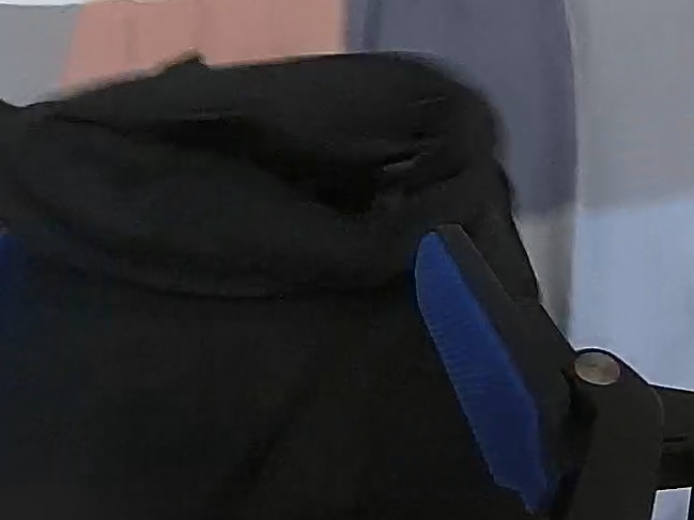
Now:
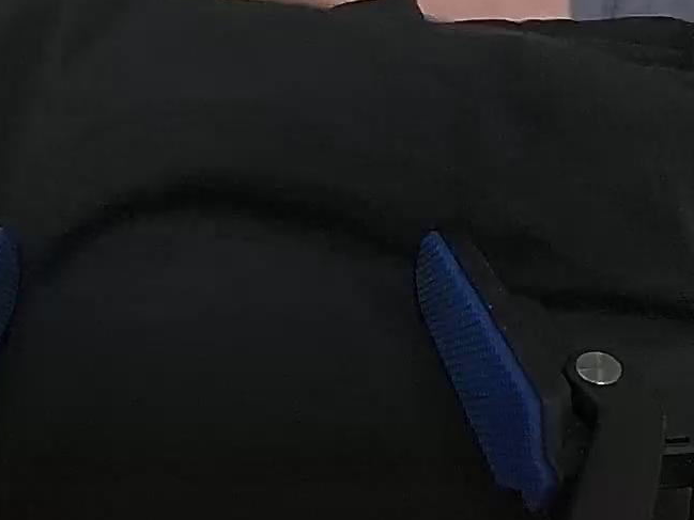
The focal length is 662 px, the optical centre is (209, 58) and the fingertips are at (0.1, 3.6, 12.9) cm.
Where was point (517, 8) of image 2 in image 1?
[296, 37]
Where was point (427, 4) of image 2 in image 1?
[217, 59]
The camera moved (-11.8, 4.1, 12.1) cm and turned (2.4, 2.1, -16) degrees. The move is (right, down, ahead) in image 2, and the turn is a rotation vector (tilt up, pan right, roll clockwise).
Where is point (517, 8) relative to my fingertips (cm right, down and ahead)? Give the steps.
Same point in image 1: (296, 37)
Lens distortion: too large to triangulate
Depth by eye ≈ 33.1 cm
Right of the camera ≈ 16.7 cm
Down from the camera ≈ -2.8 cm
Offset = (right, down, depth) - fingertips = (16.7, -2.8, 33.1) - (0.1, 3.6, 12.9) = (16.6, -6.4, 20.2) cm
Between the fingers? no
